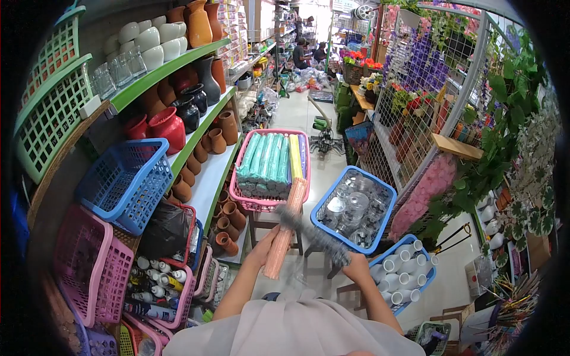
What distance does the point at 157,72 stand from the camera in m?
0.38

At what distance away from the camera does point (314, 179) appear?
1.96 meters

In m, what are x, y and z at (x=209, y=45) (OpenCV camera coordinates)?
(-0.361, -0.598, 0.609)

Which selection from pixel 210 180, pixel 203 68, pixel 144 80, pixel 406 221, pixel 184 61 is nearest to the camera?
pixel 144 80

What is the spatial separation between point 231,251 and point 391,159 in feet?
4.28

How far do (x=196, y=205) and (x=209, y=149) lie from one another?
43.8 centimetres

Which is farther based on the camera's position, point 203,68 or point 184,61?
point 203,68

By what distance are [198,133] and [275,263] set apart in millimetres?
628

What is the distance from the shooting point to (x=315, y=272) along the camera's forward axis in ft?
4.20

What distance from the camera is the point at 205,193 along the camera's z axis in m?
0.98

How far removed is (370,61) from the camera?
76.11 inches

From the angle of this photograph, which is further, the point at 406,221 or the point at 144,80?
the point at 406,221

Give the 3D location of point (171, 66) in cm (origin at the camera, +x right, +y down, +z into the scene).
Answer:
(-39.8, -37.3, 43.3)

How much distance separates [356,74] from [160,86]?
2.09 metres

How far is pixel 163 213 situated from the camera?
1.893ft

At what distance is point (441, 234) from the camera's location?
123.4 centimetres

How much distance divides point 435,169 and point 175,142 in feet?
3.66

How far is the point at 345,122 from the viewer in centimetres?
225.1

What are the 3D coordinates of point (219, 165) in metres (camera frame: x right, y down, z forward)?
(-0.468, -0.074, 1.151)

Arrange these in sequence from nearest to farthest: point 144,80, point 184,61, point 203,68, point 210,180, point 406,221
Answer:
1. point 144,80
2. point 184,61
3. point 203,68
4. point 406,221
5. point 210,180

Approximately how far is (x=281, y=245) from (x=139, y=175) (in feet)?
1.35

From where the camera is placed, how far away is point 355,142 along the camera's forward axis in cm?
158.4

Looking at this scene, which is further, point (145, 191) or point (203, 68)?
point (203, 68)
